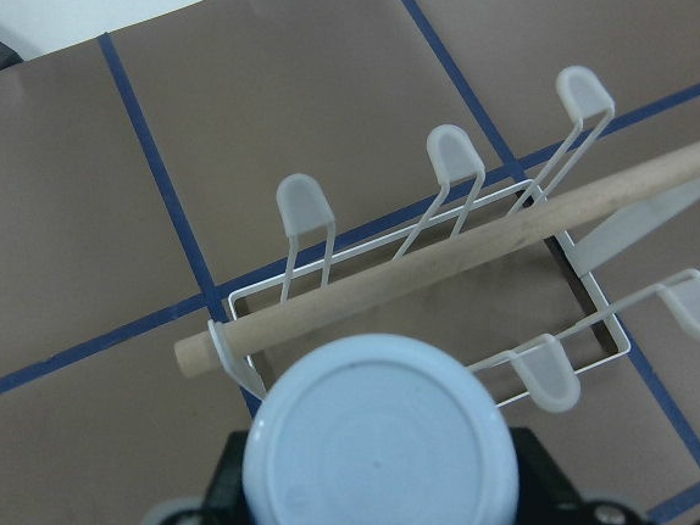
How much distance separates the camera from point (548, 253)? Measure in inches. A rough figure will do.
15 in
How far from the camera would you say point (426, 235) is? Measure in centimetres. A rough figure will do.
40 cm
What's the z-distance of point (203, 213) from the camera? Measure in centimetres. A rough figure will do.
40 cm
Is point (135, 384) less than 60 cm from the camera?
yes
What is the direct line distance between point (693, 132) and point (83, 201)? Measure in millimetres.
450 mm
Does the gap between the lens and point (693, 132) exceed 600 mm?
no
